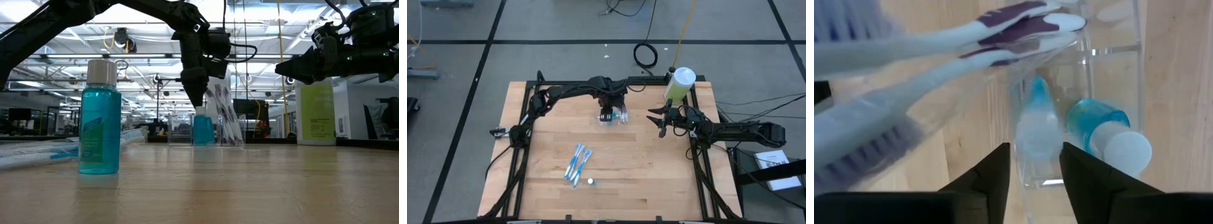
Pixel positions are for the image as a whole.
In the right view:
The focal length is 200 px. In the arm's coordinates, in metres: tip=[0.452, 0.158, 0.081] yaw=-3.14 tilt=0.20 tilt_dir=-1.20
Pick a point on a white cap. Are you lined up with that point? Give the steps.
White cap: at (1113, 140)
Where the gripper would land: (1032, 120)
Error right in the image ≈ 0.039 m
Error up in the image ≈ 0.008 m (as if seen from straight overhead; perspective puts the point's pixel below the landing spot)
Image right, in the arm's axes = (cos(yaw), sin(yaw)) = (cos(-3.14), sin(-3.14)) = (-1.000, -0.002)
Image up, in the arm's axes = (-sin(yaw), cos(yaw)) = (0.002, -1.000)
Move = error right × image right + error up × image up = 0.039 × (-1.000, -0.002) + 0.008 × (0.002, -1.000) = (-0.039, -0.008) m
Goal = tip + move = (0.452, 0.158) + (-0.039, -0.008) = (0.413, 0.150) m
Distance to move = √((-0.039)² + (-0.008)²) = 0.040 m
Lined up (within 0.02 m)? 0.040 ≥ 0.02, so no
